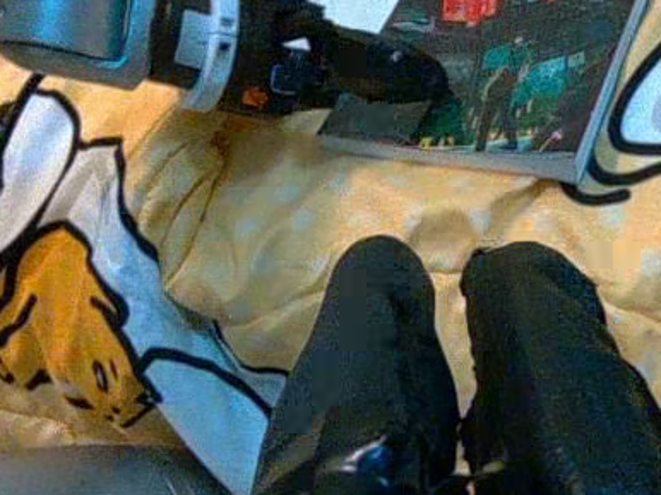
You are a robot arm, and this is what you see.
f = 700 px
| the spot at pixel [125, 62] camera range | 291 millimeters |
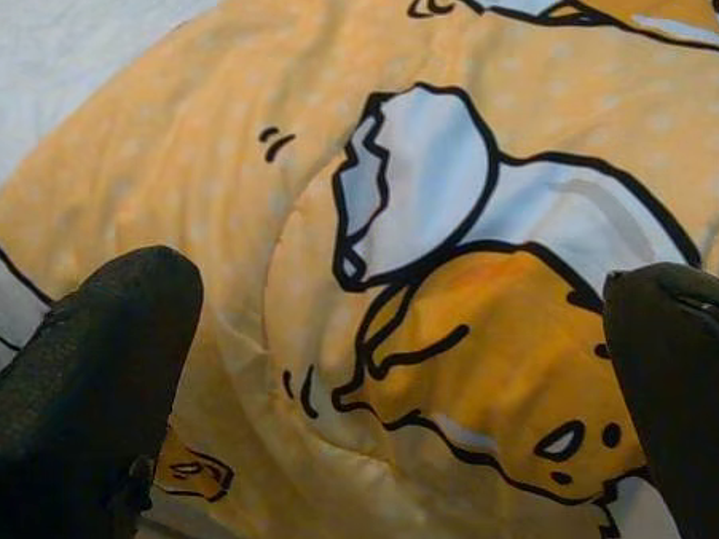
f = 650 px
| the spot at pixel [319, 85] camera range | 383 millimeters |
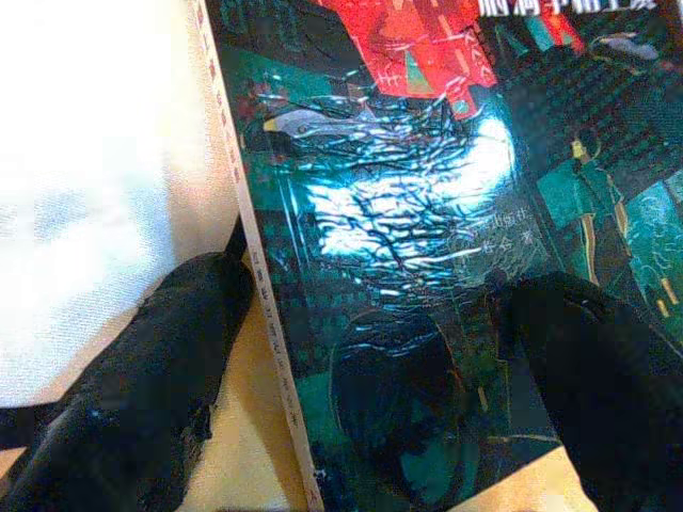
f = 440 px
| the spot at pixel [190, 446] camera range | 70 millimeters |
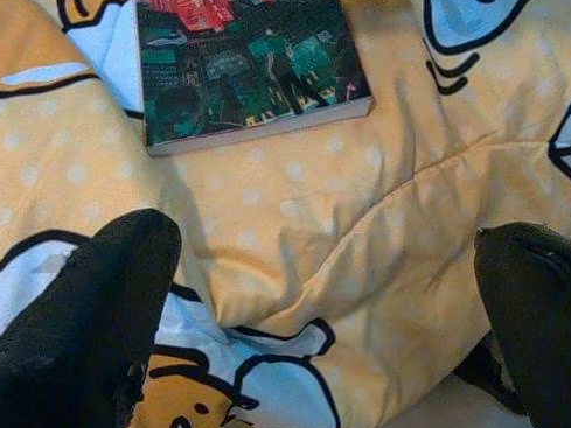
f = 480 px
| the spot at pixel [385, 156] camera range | 288 millimeters |
